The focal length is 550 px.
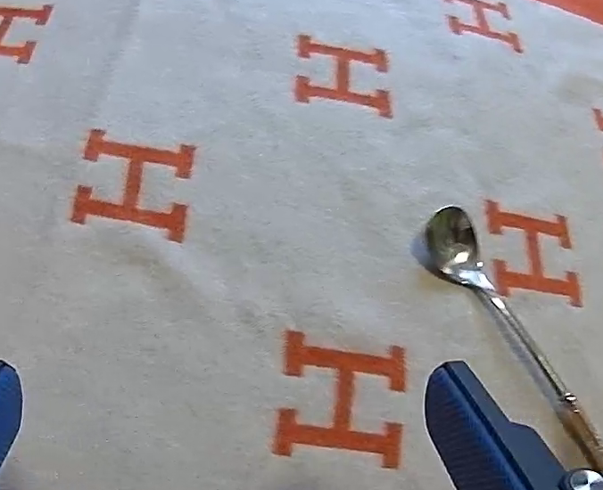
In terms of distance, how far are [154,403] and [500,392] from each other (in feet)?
0.428

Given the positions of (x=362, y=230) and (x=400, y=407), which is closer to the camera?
(x=400, y=407)

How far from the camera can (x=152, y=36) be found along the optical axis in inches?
9.64

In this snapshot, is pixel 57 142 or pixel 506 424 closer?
pixel 506 424

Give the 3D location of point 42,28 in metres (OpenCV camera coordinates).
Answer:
(-0.127, -0.110, 0.238)

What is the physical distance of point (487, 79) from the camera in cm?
27.0

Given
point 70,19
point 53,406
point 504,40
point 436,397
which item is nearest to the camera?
point 436,397

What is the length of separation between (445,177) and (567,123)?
0.095 meters

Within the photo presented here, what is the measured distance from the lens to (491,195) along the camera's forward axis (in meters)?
0.239

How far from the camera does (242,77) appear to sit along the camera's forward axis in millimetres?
243

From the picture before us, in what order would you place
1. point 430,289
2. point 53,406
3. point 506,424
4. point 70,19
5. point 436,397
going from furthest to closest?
point 70,19 > point 430,289 > point 53,406 > point 436,397 > point 506,424

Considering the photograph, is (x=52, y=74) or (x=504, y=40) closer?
(x=52, y=74)

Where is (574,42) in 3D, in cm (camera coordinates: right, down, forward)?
(17.9, -12.5, 30.3)

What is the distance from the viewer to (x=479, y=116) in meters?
0.258

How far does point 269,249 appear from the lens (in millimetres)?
210

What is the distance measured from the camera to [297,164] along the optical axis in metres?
0.227

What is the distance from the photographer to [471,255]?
0.719ft

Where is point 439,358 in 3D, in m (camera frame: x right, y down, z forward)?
(0.053, 0.043, 0.203)

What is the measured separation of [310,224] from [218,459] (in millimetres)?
96

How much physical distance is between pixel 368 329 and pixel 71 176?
0.432ft

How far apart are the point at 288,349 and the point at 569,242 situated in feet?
0.469

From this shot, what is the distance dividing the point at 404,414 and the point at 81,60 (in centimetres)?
20.9

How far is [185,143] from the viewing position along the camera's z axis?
223 mm
